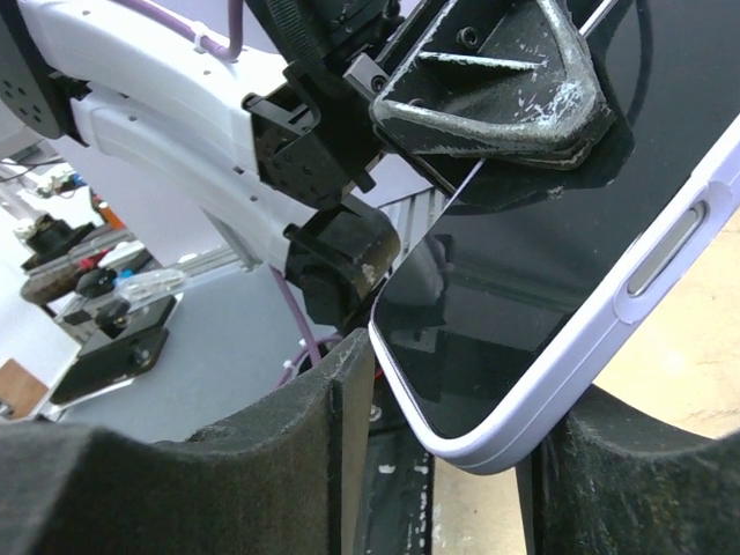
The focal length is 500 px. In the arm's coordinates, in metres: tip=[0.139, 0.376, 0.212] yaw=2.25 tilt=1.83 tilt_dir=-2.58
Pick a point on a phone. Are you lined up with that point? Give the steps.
Phone: pixel (548, 271)
Going straight down, the gripper lands at: (438, 336)
Error right in the picture ≈ 0.037 m
Error up in the picture ≈ -0.038 m (measured parallel to the ground, though from here the point appears above the landing spot)
Picture right, in the arm's axes = (cos(yaw), sin(yaw)) = (cos(2.25), sin(2.25)) = (-0.628, 0.778)
Picture up, in the arm's axes = (-sin(yaw), cos(yaw)) = (-0.778, -0.628)
Move = error right × picture right + error up × picture up = 0.037 × (-0.628, 0.778) + (-0.038) × (-0.778, -0.628) = (0.006, 0.053) m
New position = tip + move = (0.139, 0.376) + (0.006, 0.053) = (0.145, 0.429) m
Length of the move = √(0.006² + 0.053²) = 0.053 m
Lined up (within 0.02 m)? 0.053 ≥ 0.02, so no
